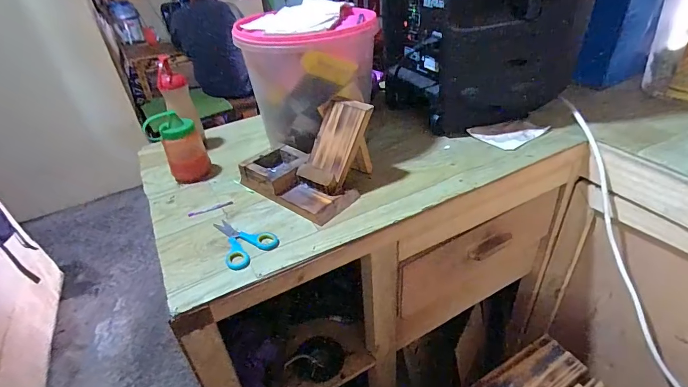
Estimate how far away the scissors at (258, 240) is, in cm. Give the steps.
Edge pixels: (213, 224), (279, 243)
True size across the line of sight ≈ 10.2 cm
Apparent size = √((279 − 213)² + (243 − 224)²) = 69 px
Focal length ≈ 380 px
Depth = focal length × true size / apparent size = 380 × 10.2 / 69 = 56.2 cm
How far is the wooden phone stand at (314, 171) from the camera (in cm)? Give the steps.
Edge pixels: (246, 187), (373, 105)
True size across the line of sight ≈ 25.4 cm
Apparent size = √((373 − 246)² + (187 − 105)²) = 151 px
Depth = focal length × true size / apparent size = 380 × 25.4 / 151 = 63.9 cm
